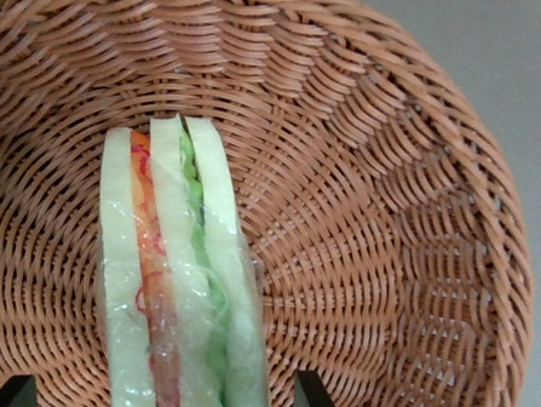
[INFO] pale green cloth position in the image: No pale green cloth in this image
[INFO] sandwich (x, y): x=176, y=328
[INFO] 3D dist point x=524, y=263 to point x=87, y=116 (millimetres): 199
